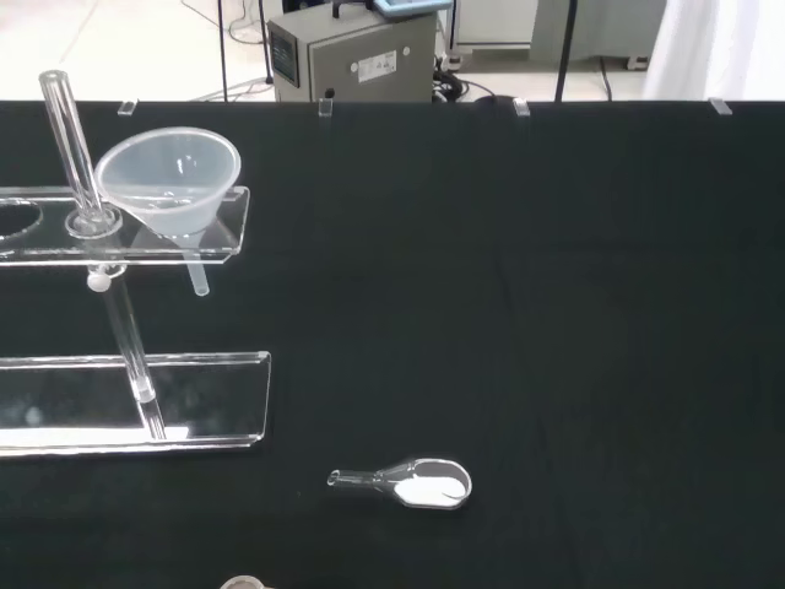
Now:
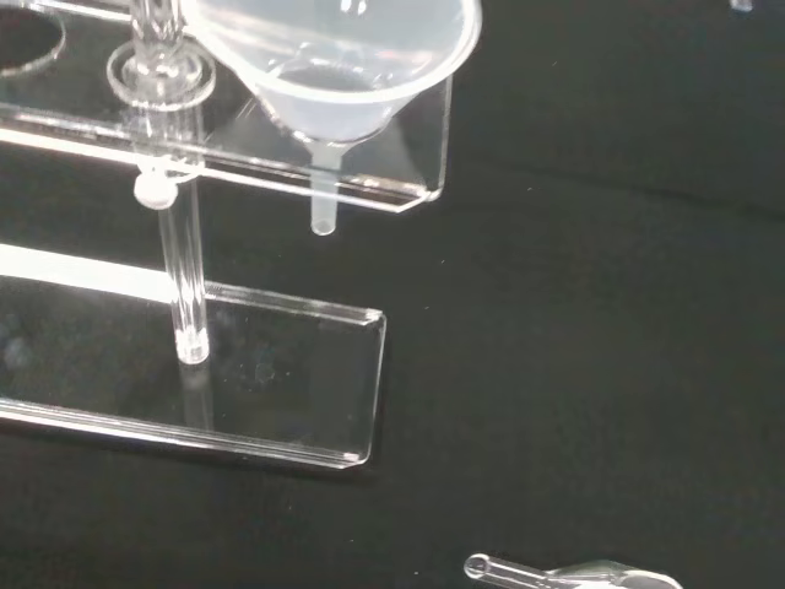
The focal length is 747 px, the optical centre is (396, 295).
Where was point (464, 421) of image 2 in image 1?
[327, 406]
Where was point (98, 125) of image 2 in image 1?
[64, 249]
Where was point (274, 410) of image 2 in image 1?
[201, 420]
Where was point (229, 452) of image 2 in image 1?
[175, 448]
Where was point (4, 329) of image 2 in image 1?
[23, 404]
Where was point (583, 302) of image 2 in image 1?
[406, 324]
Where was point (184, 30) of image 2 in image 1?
[102, 199]
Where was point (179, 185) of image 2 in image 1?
[113, 279]
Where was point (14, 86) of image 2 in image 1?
[19, 240]
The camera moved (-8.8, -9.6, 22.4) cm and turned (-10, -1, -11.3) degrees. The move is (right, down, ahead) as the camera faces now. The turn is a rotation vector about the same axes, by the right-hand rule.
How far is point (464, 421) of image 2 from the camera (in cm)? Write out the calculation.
Match in image 1: (327, 406)
Lens distortion: small
Without the rotation = (327, 406) rotated by (10, 1, 11.3) degrees = (333, 261)
Shift in y = 261 − 421 = -160 px
Pixels from centre = 261 − 295 = -34 px
Depth = (focal length × move down − pixels from centre × move ahead) / shift = (747 × (-9.6) − (-34) × 22.4) / (-160) = (-7171.2 − (-761.6)) / (-160) = -6409.6 / (-160) = 40.1 cm
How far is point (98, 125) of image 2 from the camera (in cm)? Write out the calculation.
Match in image 1: (64, 249)
Lens distortion: small
Without the rotation = (64, 249) rotated by (10, 1, 11.3) degrees = (97, 51)
Shift in y = 51 − 125 = -74 px
Pixels from centre = 51 − 295 = -244 px
Depth = (focal length × move down − pixels from centre × move ahead) / shift = (747 × (-9.6) − (-244) × 22.4) / (-74) = (-7171.2 − (-5465.6)) / (-74) = -1705.6 / (-74) = 23.0 cm
